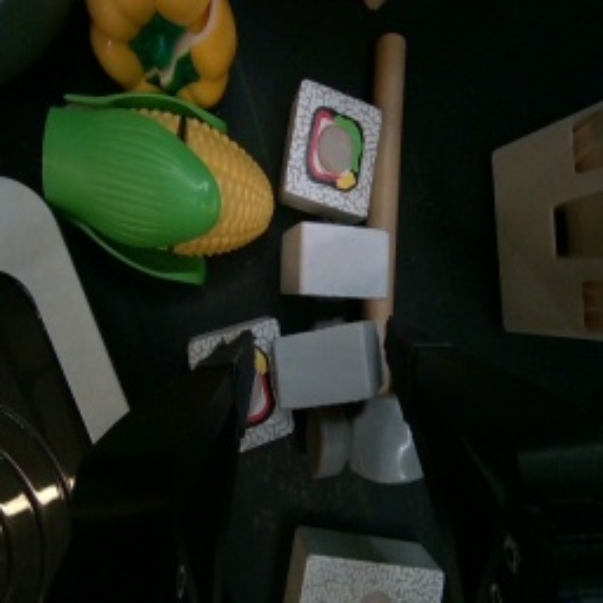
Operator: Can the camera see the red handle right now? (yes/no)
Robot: no
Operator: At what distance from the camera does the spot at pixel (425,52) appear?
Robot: Depth: 19.5 centimetres.
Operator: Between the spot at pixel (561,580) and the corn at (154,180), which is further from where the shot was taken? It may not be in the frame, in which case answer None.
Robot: the corn at (154,180)
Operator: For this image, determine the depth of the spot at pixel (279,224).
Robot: It's 17.4 centimetres away.
